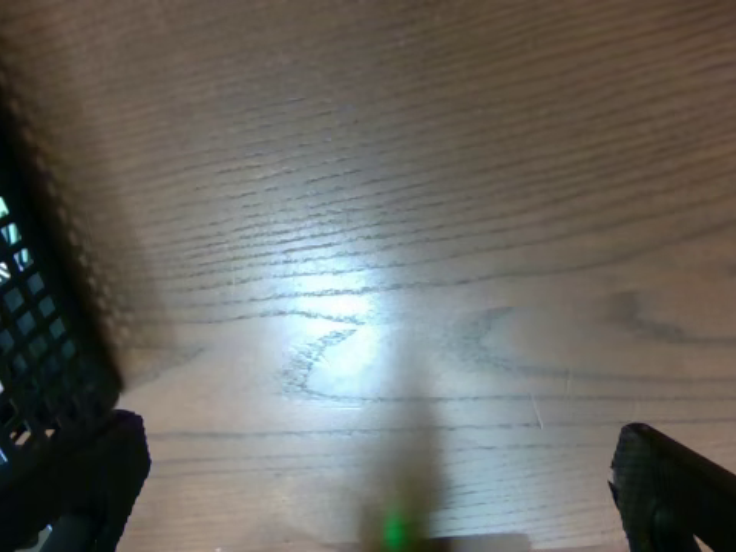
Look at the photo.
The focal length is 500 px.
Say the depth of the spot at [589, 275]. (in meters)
0.227 meters
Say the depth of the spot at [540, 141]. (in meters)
0.203 meters
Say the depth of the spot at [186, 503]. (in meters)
0.327 meters
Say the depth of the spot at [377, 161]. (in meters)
0.214 meters
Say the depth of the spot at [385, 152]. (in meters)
0.212 meters
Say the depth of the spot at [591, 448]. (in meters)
0.273 meters
